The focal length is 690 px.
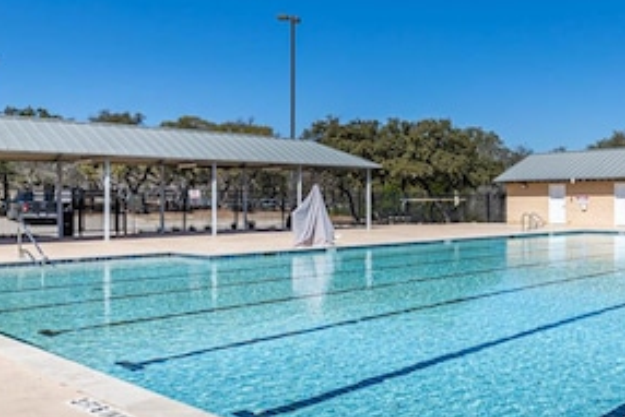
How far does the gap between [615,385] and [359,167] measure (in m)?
17.5

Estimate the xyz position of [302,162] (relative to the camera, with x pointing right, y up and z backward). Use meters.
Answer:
(-0.21, 1.44, -22.01)

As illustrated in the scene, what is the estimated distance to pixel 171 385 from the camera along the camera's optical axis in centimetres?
620

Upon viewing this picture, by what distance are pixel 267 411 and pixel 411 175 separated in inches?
940

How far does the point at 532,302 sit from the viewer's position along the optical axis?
32.3 ft

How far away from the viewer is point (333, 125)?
3236cm

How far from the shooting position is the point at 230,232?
23134 millimetres

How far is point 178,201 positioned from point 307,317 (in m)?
26.7

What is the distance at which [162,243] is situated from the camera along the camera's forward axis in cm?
1865

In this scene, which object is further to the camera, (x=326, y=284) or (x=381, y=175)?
(x=381, y=175)

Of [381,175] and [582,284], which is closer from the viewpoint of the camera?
[582,284]

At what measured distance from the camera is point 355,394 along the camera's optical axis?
5.75 meters

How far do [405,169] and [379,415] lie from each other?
926 inches

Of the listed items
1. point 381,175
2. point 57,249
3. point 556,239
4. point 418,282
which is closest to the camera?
point 418,282

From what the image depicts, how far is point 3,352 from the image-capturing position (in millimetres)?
6418

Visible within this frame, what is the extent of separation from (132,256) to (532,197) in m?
18.4

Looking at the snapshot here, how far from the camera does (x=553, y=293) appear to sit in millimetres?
10582

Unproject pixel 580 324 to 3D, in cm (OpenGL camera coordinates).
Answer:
(335, -146, -818)

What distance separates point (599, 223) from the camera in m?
25.9

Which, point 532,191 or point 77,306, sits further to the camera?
point 532,191

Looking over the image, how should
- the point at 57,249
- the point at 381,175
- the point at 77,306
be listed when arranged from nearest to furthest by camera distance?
the point at 77,306, the point at 57,249, the point at 381,175

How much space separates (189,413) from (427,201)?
24.9m

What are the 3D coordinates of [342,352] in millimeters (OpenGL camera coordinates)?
(334, -1495, -7177)
